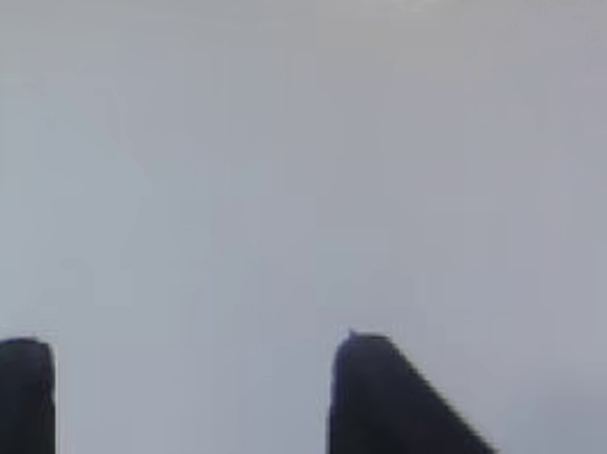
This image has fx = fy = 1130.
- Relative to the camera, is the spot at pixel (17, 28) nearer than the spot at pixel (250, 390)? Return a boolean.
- False
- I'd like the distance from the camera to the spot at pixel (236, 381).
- The camera is 37.3 cm from the spot at pixel (236, 381).
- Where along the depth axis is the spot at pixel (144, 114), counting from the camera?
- 43.4 cm.
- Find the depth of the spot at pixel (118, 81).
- The spot at pixel (118, 81) sits about 44.2 cm away.
